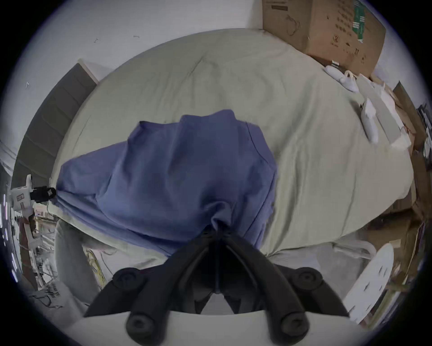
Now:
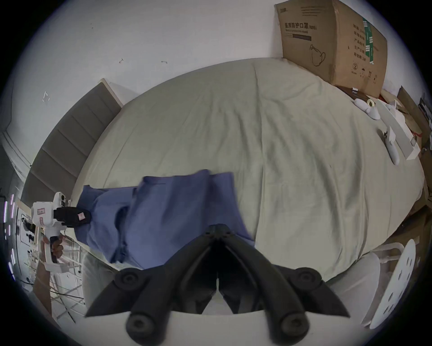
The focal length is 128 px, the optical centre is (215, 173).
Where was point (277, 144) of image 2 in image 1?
[191, 101]
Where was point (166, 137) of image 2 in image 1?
[114, 108]
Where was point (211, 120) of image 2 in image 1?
[148, 87]
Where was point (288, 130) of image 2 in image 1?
[211, 87]
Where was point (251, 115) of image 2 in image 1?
[183, 78]
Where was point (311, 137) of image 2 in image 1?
[235, 92]
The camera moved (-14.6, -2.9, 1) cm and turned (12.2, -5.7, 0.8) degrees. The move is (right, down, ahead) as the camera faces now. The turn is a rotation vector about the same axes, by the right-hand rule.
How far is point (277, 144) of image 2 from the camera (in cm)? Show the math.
Same point in image 1: (191, 101)
Lens distortion: too large to triangulate
Depth ~ 22.9 cm
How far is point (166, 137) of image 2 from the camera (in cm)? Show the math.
Same point in image 1: (114, 108)
Lens distortion: too large to triangulate
Depth ~ 33.7 cm
